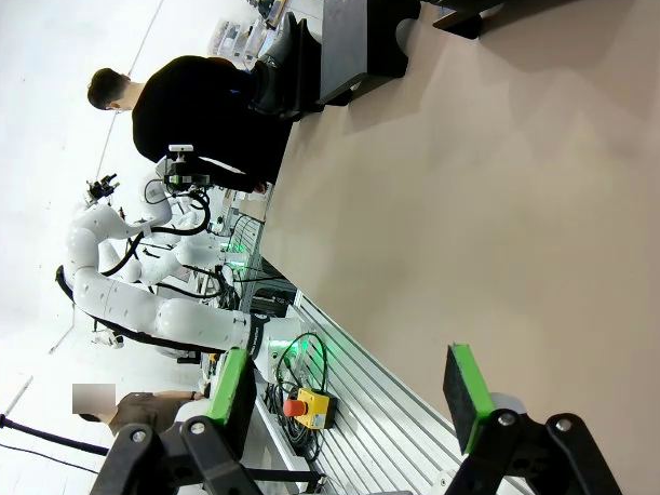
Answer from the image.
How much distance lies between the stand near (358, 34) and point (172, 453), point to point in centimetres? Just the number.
60.8
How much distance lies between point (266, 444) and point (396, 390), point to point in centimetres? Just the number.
55.3
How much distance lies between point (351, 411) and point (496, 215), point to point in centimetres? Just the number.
55.0
